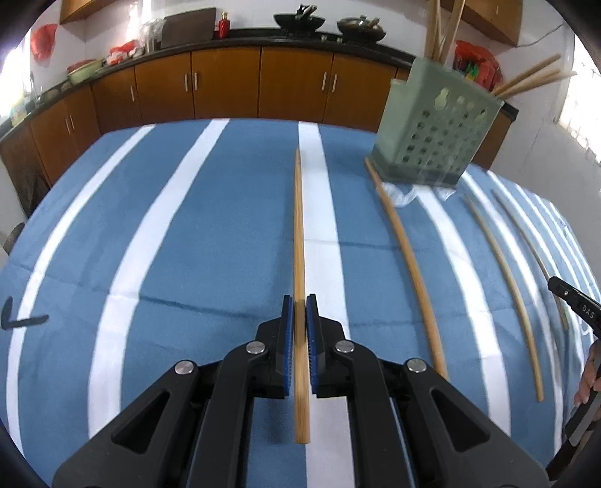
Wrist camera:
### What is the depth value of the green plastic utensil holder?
Around 18.4 centimeters.

